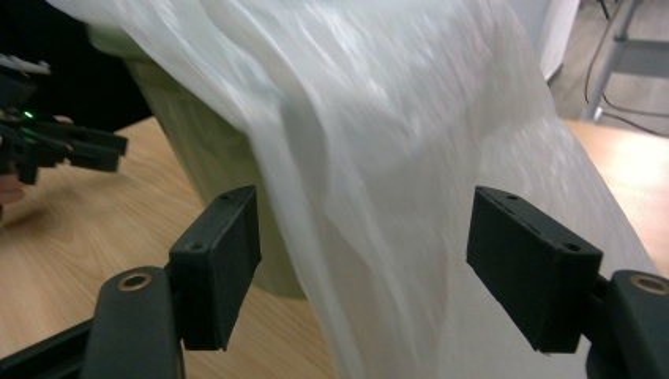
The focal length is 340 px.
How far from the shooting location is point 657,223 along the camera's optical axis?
293 millimetres

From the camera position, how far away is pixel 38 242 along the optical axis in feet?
1.133

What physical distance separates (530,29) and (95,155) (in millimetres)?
1737

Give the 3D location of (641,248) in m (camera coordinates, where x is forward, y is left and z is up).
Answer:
(0.265, -0.239, -0.046)

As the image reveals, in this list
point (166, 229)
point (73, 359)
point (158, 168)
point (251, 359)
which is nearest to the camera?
point (73, 359)

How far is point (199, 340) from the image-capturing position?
0.070 metres

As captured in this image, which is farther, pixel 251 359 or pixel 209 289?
pixel 251 359

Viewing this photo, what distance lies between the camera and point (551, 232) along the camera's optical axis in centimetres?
7.3

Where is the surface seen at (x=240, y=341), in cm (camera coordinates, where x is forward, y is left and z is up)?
(23.9, 6.5, -10.7)

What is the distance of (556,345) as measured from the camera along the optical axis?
0.231 feet

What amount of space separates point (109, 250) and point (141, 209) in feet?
0.201

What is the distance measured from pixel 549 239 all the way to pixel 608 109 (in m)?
2.191

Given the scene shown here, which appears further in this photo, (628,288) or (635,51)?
(635,51)

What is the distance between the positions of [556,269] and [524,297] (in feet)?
0.039

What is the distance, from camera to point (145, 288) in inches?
2.41

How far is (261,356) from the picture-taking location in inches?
9.05

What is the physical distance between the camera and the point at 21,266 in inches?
12.59

